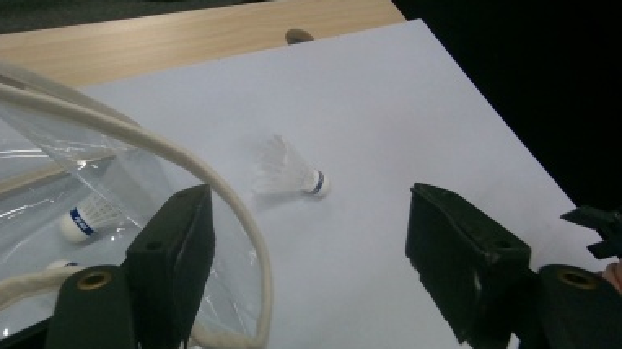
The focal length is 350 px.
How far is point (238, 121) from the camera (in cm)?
39.9
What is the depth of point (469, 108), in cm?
54.9
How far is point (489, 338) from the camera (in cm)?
7.2
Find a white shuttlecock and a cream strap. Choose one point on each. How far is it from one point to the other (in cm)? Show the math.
White shuttlecock: at (93, 216), depth ≈ 28.2 cm
Cream strap: at (88, 119), depth ≈ 14.6 cm
Gap in the image plane ≈ 8.5 cm
Depth gap = 28.2 - 14.6 = 13.6 cm
Straight-line distance = √(gap in the image plane² + depth gap²) = √(8.5² + 13.6²) = 16.0 cm
